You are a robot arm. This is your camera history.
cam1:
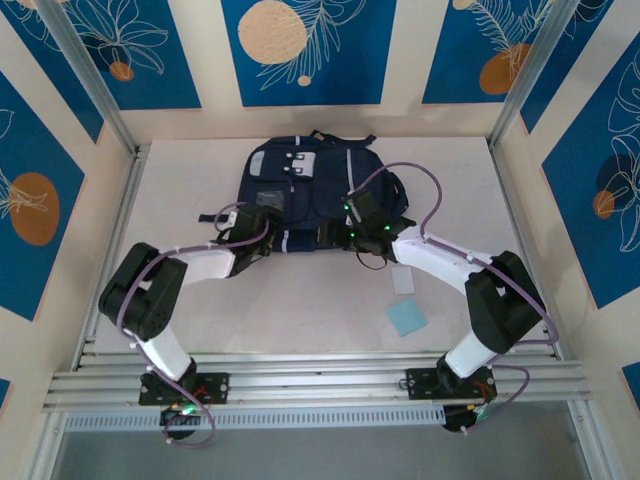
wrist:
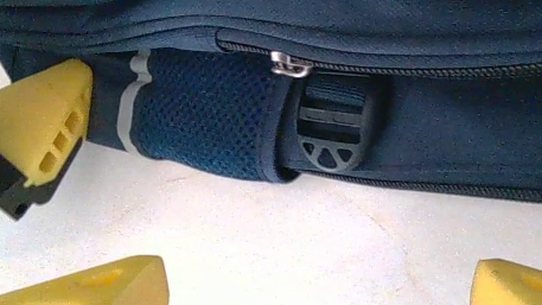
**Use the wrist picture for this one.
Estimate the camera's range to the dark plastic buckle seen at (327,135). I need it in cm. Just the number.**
17.6

